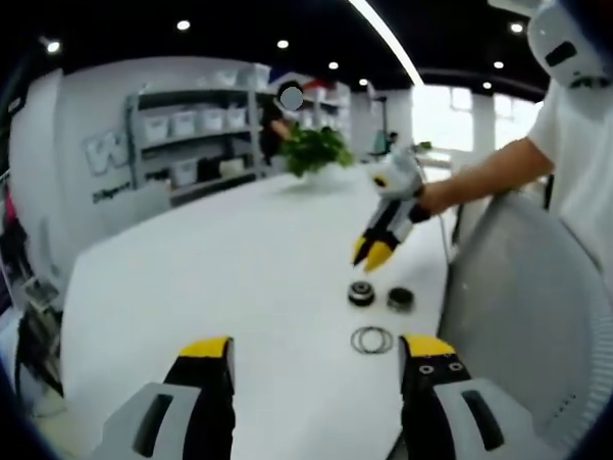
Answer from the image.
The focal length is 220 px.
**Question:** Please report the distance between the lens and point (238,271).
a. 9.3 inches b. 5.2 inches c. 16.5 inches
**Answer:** c.

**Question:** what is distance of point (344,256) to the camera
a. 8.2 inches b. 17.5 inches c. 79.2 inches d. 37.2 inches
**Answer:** b.

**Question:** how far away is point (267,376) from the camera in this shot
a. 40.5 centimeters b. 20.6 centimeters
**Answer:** b.

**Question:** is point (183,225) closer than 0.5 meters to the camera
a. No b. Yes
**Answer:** a.

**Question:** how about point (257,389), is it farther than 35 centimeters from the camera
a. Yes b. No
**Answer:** b.

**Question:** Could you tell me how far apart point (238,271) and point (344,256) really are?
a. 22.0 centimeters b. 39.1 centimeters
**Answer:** a.

